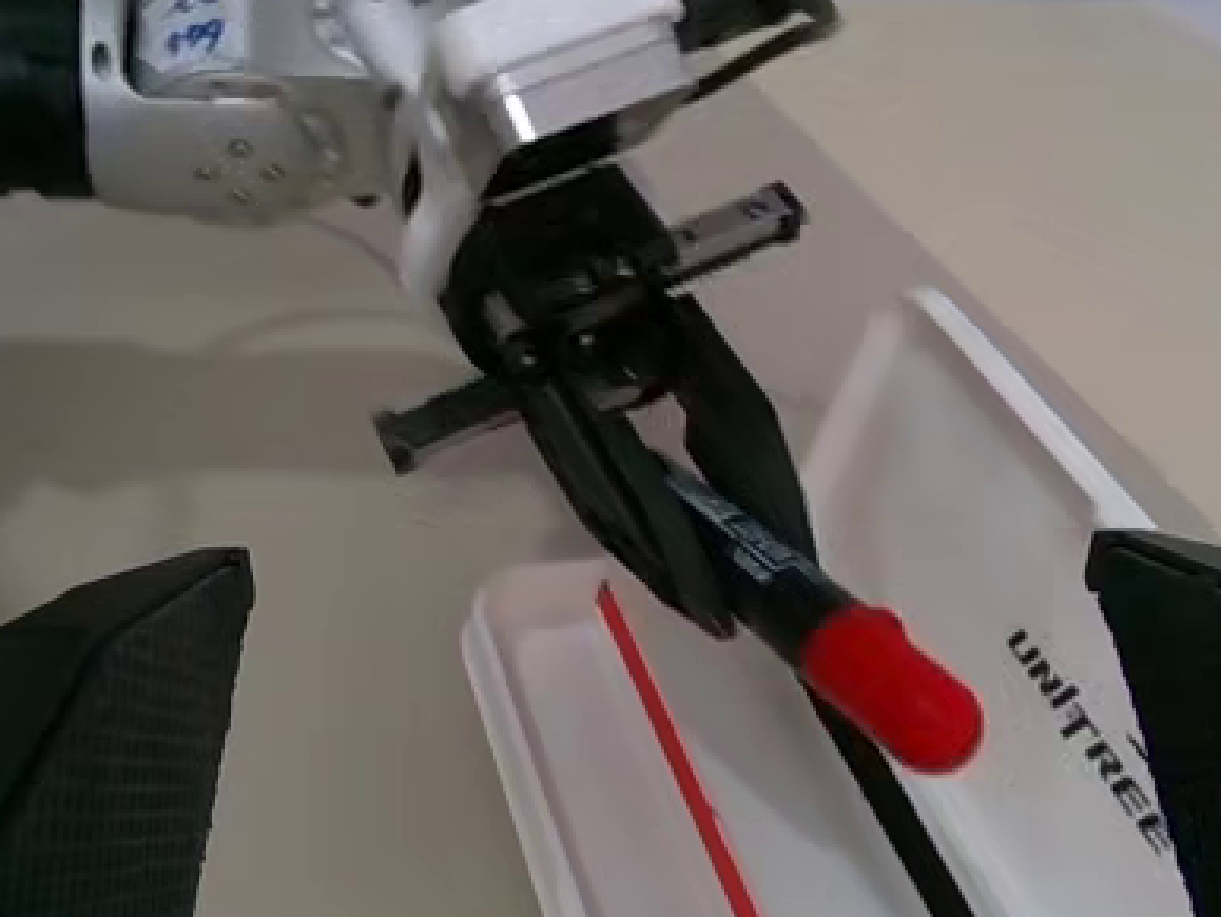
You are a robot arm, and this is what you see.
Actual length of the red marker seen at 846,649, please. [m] about 0.073 metres
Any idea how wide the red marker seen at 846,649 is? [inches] about 0.7 inches
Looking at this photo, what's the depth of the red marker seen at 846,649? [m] about 0.238 metres
